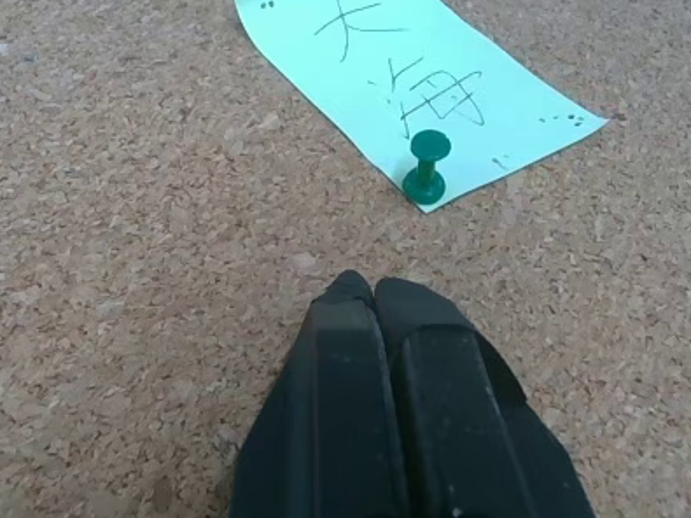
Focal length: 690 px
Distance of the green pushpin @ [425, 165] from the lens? 119 millimeters.
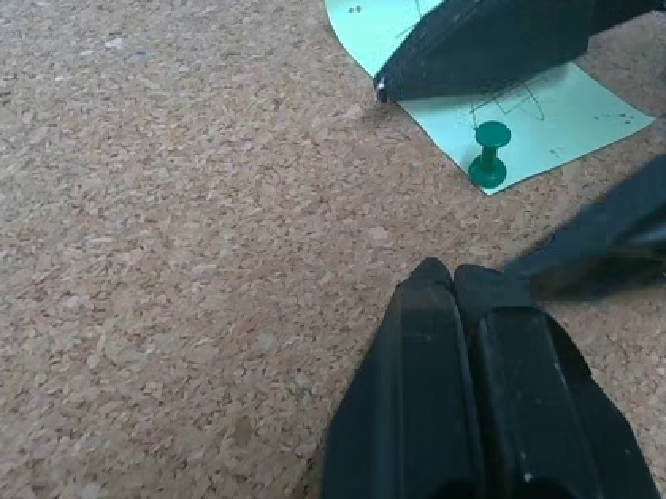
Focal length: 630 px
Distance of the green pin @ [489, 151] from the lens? 117 millimeters.
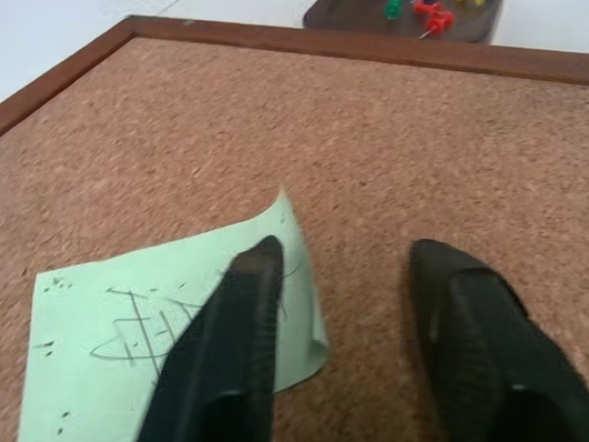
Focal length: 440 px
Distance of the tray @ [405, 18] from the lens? 196 millimeters.
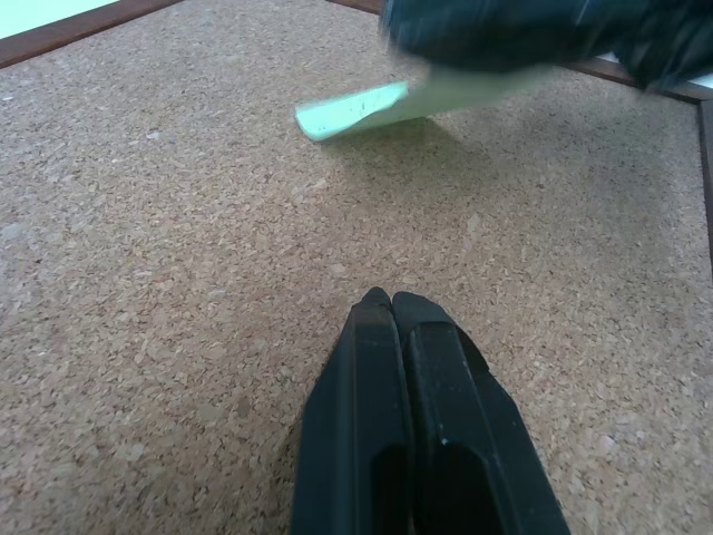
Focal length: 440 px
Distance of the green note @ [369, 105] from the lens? 169 millimeters.
